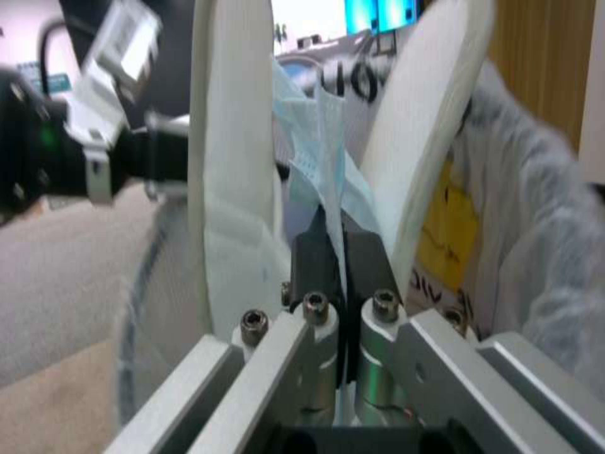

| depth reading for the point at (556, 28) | 62 cm. |
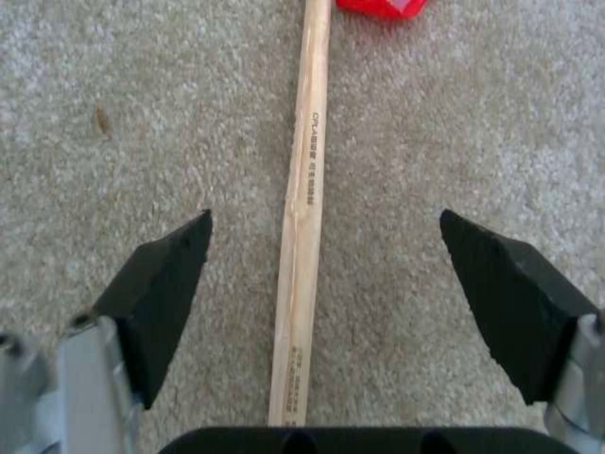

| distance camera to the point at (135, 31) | 17 cm. |
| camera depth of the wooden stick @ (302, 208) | 14 cm. |
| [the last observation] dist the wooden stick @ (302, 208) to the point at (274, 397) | 6 cm. |
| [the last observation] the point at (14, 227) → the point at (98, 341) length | 12 cm. |
